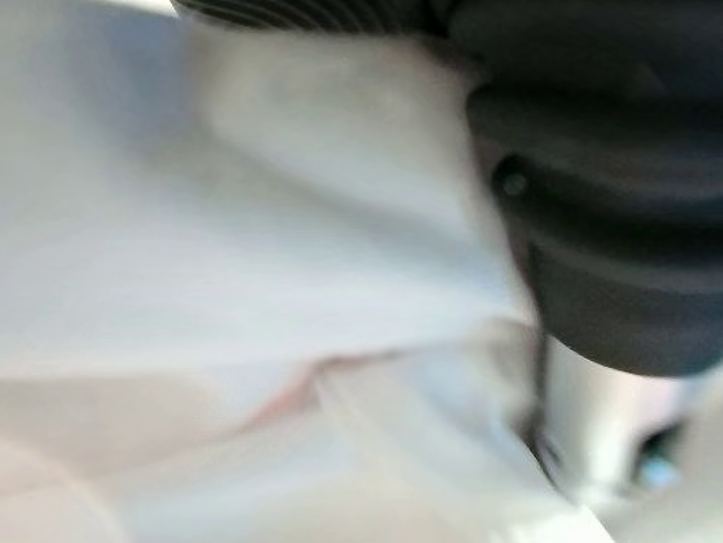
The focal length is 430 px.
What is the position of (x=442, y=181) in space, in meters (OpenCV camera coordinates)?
(0.013, -0.014, 0.068)

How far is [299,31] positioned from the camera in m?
0.076

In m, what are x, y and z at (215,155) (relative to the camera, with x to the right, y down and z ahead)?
(-0.025, -0.020, 0.077)

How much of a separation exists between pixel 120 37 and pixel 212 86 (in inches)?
0.56

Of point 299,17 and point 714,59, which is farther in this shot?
point 299,17

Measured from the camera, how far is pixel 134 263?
0.077 meters

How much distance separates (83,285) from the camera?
7.7 cm

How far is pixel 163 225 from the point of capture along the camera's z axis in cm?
7.4

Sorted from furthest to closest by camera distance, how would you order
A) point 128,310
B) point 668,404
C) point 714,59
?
point 128,310
point 668,404
point 714,59

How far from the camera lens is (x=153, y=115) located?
7.1cm

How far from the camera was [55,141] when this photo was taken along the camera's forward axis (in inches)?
2.73

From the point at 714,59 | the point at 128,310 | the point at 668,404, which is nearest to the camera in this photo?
the point at 714,59

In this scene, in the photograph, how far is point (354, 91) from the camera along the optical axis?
65 mm

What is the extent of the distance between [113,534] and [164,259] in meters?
0.055

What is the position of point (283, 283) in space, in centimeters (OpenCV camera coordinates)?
(-1.4, 0.2, 7.7)

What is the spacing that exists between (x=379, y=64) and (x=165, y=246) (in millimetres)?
46

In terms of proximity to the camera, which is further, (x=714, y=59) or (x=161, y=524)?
(x=161, y=524)

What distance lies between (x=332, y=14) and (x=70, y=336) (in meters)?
0.075

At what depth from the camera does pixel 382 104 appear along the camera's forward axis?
71 mm

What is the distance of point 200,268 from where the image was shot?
3.03 inches

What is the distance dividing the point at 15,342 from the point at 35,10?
2.15 inches

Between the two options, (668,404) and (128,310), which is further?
(128,310)
